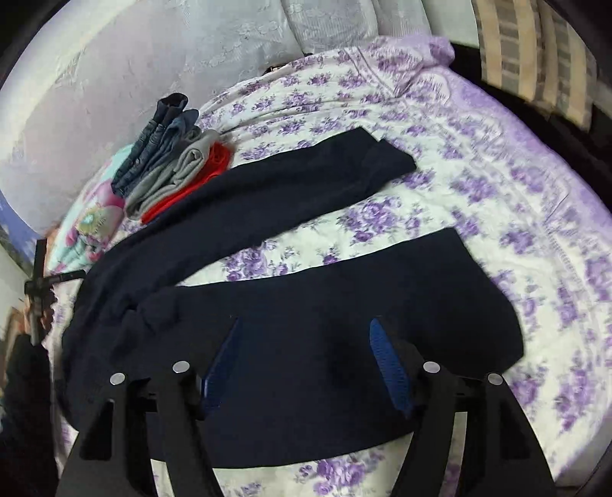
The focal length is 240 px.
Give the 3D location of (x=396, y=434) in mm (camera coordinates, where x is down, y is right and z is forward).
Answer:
(133, 68, 135)

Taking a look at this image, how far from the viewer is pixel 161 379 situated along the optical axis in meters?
0.064

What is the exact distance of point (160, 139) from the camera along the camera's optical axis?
0.342 meters

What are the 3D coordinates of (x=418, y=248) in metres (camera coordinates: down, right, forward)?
(-0.012, 0.113, 0.221)

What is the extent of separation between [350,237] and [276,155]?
0.711 feet

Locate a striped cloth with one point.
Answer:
[536, 57]

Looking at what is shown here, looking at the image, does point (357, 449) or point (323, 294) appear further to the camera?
point (323, 294)

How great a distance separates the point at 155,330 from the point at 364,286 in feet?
0.827

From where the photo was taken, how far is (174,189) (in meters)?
0.405

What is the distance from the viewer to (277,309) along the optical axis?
228mm

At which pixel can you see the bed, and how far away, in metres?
[271, 139], 0.463 metres

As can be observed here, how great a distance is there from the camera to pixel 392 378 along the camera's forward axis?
82 mm

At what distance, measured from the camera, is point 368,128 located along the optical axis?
0.397m

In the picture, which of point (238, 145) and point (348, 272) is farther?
point (238, 145)

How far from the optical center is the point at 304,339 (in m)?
0.202

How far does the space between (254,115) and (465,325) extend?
60.1 cm

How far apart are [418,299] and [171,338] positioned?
0.885ft

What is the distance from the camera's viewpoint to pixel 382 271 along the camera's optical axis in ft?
0.719
